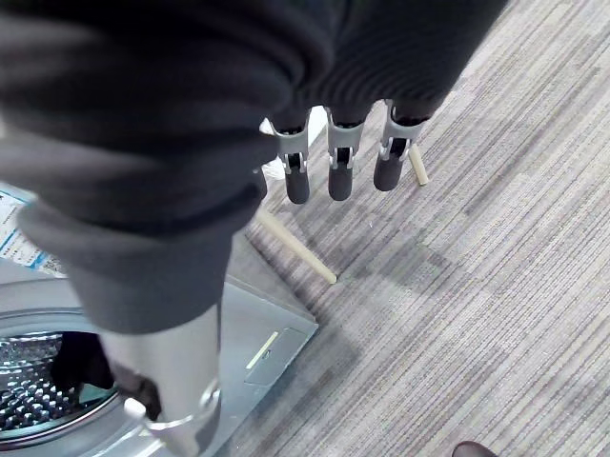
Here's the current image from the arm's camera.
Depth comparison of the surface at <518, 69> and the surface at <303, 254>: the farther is the surface at <518, 69>.
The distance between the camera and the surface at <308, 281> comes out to 816mm.
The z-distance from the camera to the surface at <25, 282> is 294mm.
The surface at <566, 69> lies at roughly 700mm from the camera.
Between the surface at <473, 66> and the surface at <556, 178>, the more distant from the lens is the surface at <473, 66>.
